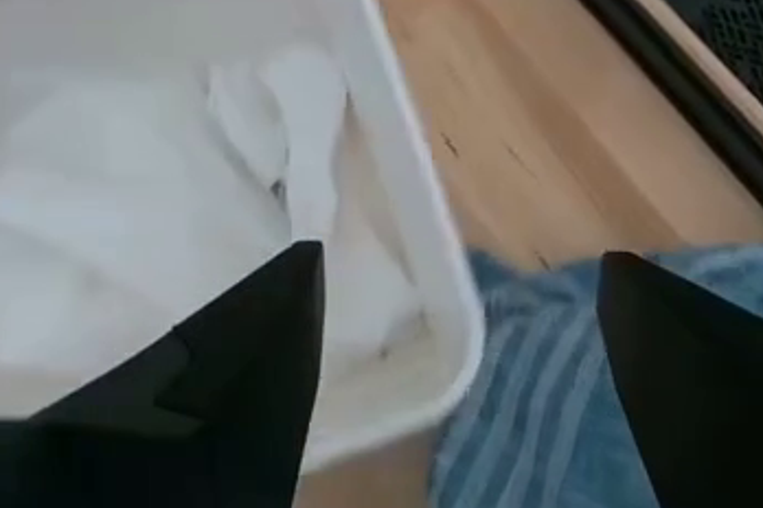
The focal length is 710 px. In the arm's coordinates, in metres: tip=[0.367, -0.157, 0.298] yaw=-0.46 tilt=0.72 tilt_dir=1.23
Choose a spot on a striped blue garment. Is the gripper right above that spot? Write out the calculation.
Striped blue garment: at (540, 412)
Spot straight below the gripper: (472, 376)
Error right in the image ≈ 0.029 m
Error up in the image ≈ -0.016 m
Image right, in the arm's axes = (cos(yaw), sin(yaw)) = (cos(-0.46), sin(-0.46)) = (0.896, -0.444)
Image up, in the arm's axes = (-sin(yaw), cos(yaw)) = (0.444, 0.896)
Move = error right · image right + error up · image up = 0.029 · (0.896, -0.444) + (-0.016) · (0.444, 0.896) = (0.019, -0.027) m
Goal = tip + move = (0.367, -0.157) + (0.019, -0.027) = (0.386, -0.184) m
Length of the move = √(0.019² + (-0.027)²) = 0.033 m
Lined up (within 0.02 m)? 0.033 ≥ 0.02, so no
